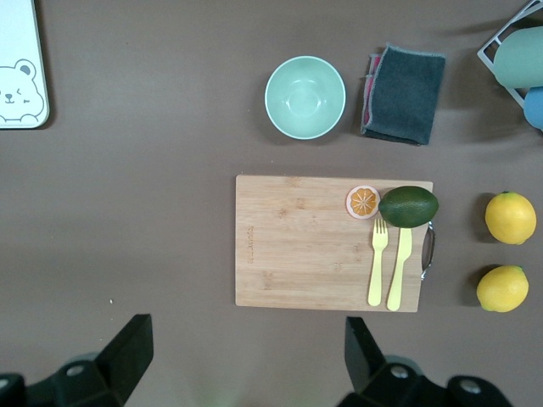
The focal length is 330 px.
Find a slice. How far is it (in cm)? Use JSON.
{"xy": [362, 199], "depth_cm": 54.5}
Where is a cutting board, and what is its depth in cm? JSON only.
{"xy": [304, 253], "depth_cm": 57.1}
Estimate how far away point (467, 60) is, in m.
0.52
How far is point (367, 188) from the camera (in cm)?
54.2
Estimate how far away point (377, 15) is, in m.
0.51
